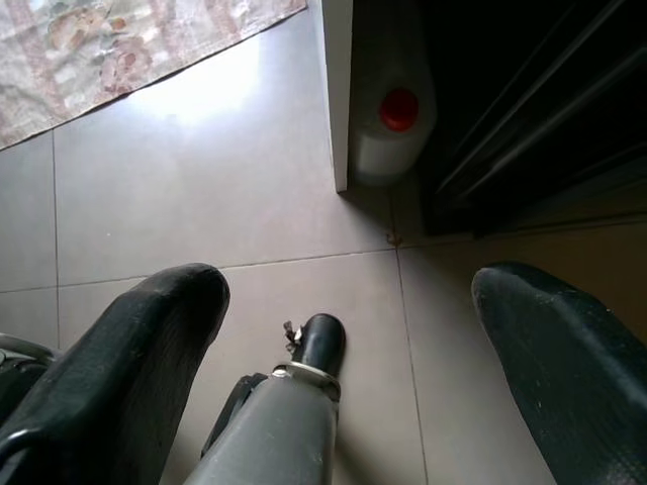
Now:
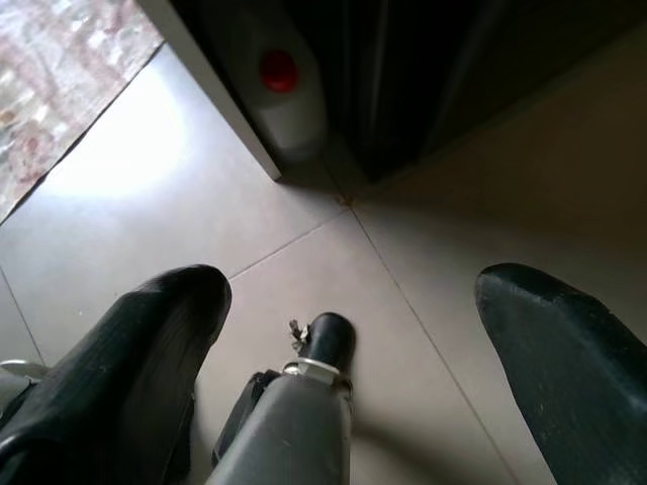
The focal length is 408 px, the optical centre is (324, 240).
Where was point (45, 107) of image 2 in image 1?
[156, 30]
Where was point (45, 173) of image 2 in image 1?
[131, 91]
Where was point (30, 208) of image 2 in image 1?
[103, 118]
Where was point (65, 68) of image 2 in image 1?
[189, 1]
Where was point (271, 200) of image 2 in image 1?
[326, 208]
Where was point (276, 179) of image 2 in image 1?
[339, 191]
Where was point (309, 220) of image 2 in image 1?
[353, 243]
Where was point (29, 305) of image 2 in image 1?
[66, 206]
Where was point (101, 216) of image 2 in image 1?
[164, 154]
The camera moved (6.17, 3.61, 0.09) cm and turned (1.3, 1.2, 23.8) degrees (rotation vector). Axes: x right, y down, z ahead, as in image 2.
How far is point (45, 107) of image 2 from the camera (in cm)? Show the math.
In image 1: (156, 30)
Lens distortion: small
Corrected for the turn = (156, 30) rotated by (-1.3, -1.2, -23.8) degrees = (79, 126)
Shift in x = 79 - 45 = 34 px
Pixels from centre = 79 - 324 = -245 px
Depth = (focal length * move right - pixels from centre * move ahead) / shift = (408 * 6.17 - (-245) * 0.09) / 34 = (2517.36 - (-22.05)) / 34 = 2539.41 / 34 = 74.7 cm
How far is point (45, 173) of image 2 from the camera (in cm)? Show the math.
In image 1: (131, 91)
Lens distortion: small
Corrected for the turn = (131, 91) rotated by (-1.3, -1.2, -23.8) degrees = (79, 192)
Shift in x = 79 - 45 = 34 px
Pixels from centre = 79 - 324 = -245 px
Depth = (focal length * move right - pixels from centre * move ahead) / shift = (408 * 6.17 - (-245) * 0.09) / 34 = (2517.36 - (-22.05)) / 34 = 2539.41 / 34 = 74.7 cm
